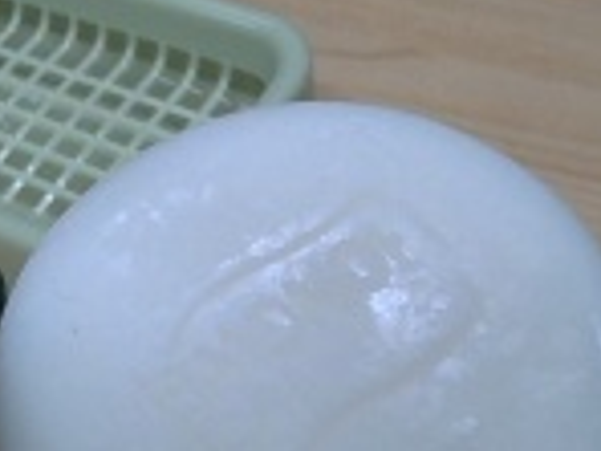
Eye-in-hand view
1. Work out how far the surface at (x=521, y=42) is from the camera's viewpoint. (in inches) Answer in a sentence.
Along the camera's viewing axis, the surface at (x=521, y=42) is 10.1 in out.
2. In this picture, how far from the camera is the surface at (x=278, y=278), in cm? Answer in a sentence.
The estimated depth of the surface at (x=278, y=278) from the camera is 7.4 cm.
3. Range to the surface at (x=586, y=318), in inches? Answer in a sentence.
The depth of the surface at (x=586, y=318) is 3.0 in.
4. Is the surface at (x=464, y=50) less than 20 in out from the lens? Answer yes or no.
Yes.
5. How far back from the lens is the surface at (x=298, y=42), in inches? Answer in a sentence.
Relative to the camera, the surface at (x=298, y=42) sits at a depth of 8.3 in.
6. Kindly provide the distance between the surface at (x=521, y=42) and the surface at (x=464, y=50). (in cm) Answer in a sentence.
From the surface at (x=521, y=42) to the surface at (x=464, y=50) it is 1.6 cm.
